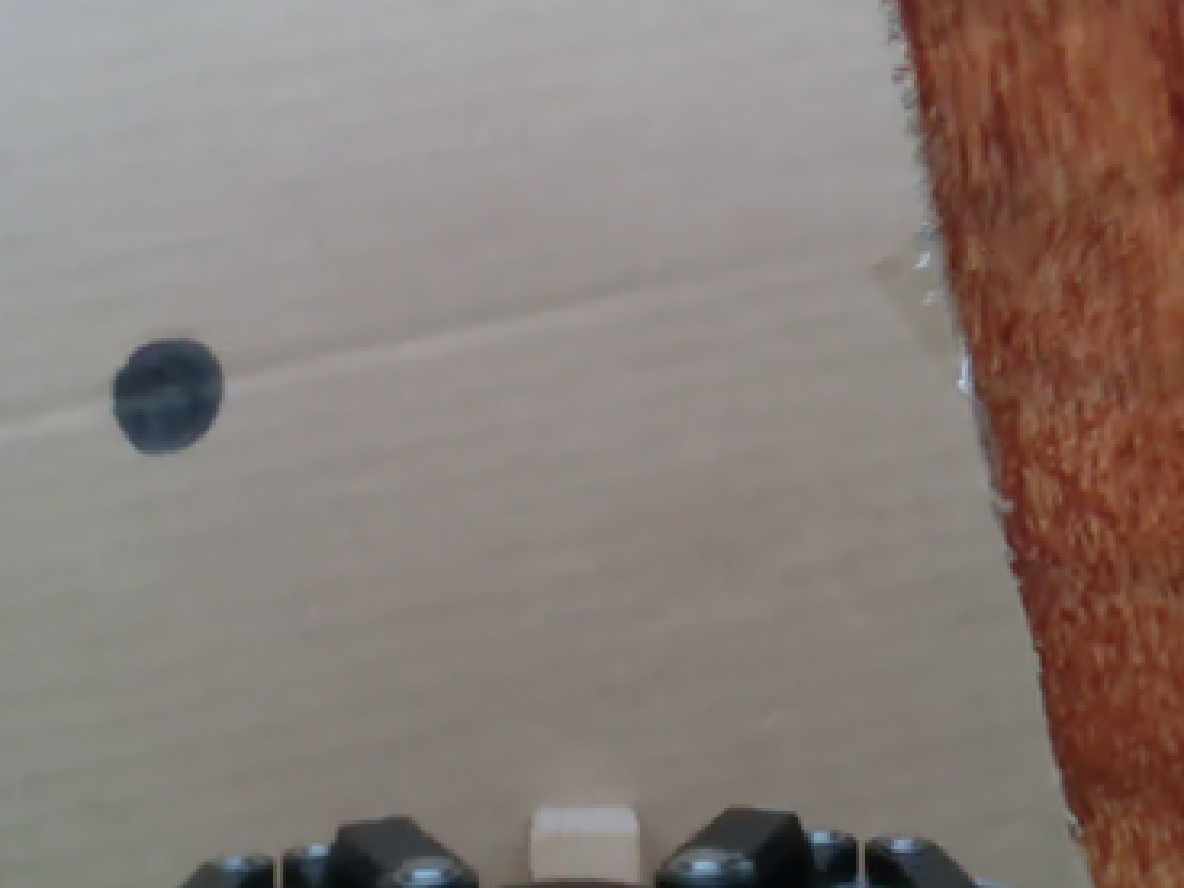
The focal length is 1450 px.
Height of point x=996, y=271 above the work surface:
0.0 centimeters
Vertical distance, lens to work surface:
29.4 centimeters
